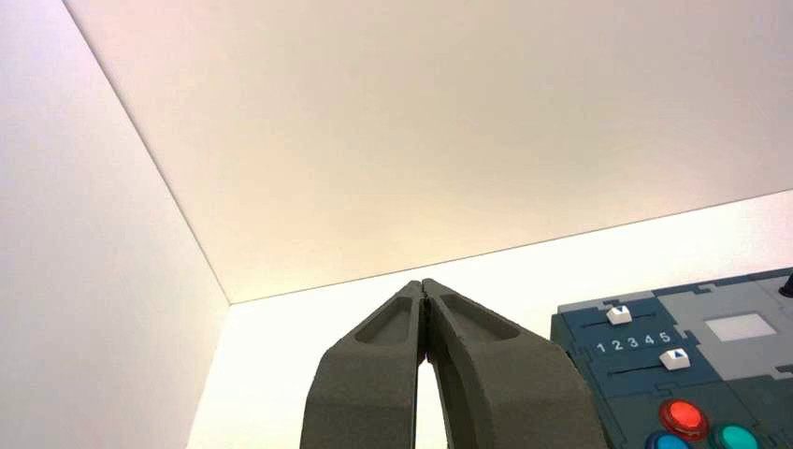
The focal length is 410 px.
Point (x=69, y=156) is 31.6 cm above the table.
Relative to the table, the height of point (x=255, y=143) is 24.7 cm.
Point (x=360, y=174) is 17.6 cm above the table.
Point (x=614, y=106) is 19.5 cm above the table.
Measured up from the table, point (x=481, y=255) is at 0.0 cm.
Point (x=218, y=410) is 0.0 cm above the table.
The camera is 43.4 cm above the table.
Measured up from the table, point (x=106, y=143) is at 30.4 cm.
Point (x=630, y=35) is 28.1 cm above the table.
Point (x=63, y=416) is 16.7 cm above the table.
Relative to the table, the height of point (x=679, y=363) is 9.4 cm.
